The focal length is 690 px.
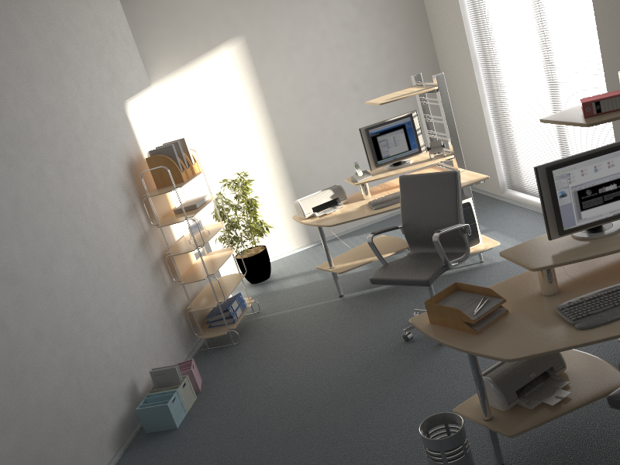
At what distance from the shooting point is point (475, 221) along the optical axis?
5.65m

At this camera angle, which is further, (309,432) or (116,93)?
(116,93)

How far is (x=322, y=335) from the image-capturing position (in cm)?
532

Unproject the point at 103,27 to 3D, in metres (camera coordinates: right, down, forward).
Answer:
(-1.64, -1.63, 5.55)

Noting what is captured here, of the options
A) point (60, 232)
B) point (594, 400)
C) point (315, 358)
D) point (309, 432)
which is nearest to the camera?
point (594, 400)

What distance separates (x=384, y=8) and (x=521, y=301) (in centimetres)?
482

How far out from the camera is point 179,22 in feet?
22.3

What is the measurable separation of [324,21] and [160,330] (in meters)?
3.67

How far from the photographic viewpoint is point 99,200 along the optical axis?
4.97 m

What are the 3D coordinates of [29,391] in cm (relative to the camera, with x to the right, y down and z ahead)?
(-158, 90, 391)

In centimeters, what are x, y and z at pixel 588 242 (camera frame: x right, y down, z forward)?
(133, 5, 325)

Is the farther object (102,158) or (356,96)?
(356,96)

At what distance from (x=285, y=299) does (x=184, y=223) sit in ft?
3.74

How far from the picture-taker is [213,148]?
7130 mm

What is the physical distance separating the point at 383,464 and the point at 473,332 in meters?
0.99

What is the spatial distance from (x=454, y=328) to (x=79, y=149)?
3026mm

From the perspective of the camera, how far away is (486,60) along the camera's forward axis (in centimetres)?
662

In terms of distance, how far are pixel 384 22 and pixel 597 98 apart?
4459mm

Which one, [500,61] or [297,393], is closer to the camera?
[297,393]

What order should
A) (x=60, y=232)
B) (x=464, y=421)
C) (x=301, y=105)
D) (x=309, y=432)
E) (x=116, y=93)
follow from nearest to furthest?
(x=464, y=421) < (x=309, y=432) < (x=60, y=232) < (x=116, y=93) < (x=301, y=105)

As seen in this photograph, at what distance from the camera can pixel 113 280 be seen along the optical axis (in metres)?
4.91

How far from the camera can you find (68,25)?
5091 millimetres

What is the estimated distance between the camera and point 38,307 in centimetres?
413
